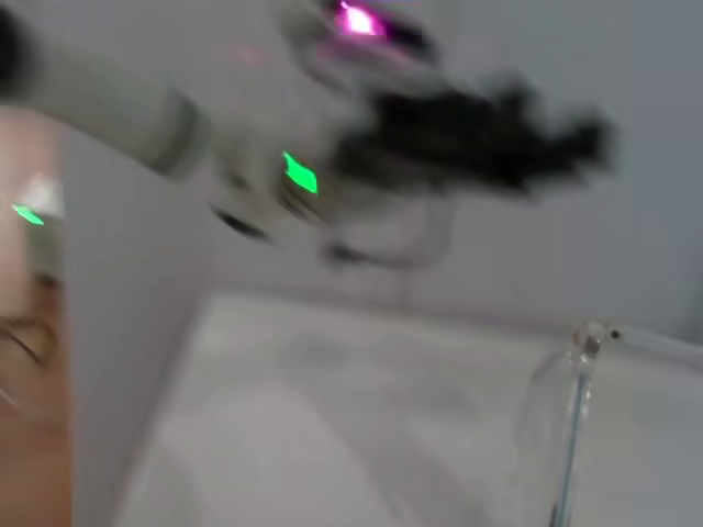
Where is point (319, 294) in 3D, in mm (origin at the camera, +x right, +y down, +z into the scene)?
(-46, 34, 764)

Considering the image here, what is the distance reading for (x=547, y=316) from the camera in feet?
2.604

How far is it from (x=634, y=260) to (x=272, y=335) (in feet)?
1.401

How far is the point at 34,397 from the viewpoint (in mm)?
1606

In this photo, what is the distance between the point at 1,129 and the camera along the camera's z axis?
2.600m

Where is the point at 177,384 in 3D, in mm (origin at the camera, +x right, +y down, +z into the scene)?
(-153, 101, 562)

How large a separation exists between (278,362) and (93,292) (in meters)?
0.289

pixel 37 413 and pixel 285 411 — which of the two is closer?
pixel 285 411

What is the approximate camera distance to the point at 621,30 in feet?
2.197

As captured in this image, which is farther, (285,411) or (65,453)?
(65,453)

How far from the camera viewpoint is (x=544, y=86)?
0.693 meters

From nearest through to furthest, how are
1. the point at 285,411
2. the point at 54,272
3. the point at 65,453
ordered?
the point at 285,411
the point at 65,453
the point at 54,272

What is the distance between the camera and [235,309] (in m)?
0.690

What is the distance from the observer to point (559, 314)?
0.800 metres

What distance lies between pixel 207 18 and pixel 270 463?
413mm

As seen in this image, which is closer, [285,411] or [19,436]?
[285,411]

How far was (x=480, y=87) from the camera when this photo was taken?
2.243 ft

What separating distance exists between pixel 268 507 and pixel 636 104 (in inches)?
21.30

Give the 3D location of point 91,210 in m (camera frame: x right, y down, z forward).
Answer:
(-0.295, -0.061, 0.740)

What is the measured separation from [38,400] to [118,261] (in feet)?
3.346

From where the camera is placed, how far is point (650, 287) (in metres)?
0.790

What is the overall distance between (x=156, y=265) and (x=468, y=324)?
36.5 cm

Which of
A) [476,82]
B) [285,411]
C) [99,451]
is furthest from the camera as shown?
[99,451]
